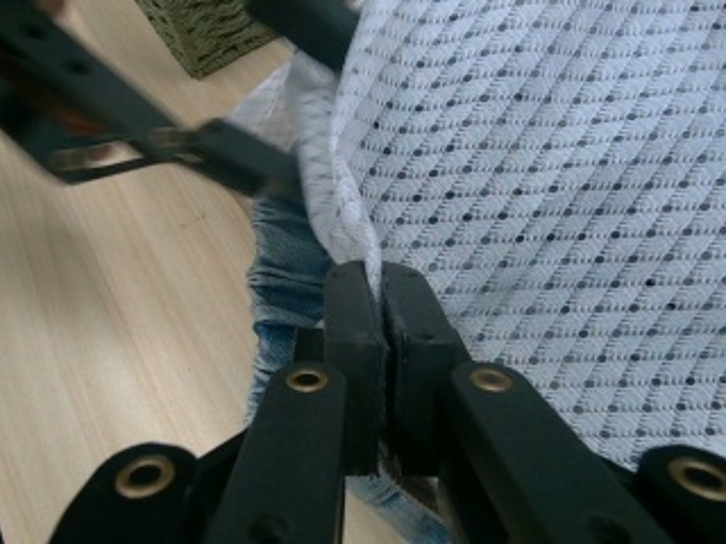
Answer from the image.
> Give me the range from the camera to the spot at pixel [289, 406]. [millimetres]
About 65 millimetres from the camera.
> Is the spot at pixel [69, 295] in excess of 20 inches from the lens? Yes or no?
no
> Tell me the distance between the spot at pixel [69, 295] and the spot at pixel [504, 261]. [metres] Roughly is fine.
Roughly 0.20 metres.
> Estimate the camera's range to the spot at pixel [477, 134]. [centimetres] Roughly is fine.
About 18 centimetres from the camera.
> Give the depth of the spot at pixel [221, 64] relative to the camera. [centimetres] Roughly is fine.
I'd estimate 29 centimetres.
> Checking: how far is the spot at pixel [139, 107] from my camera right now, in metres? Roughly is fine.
The camera is 0.11 metres from the spot at pixel [139, 107].
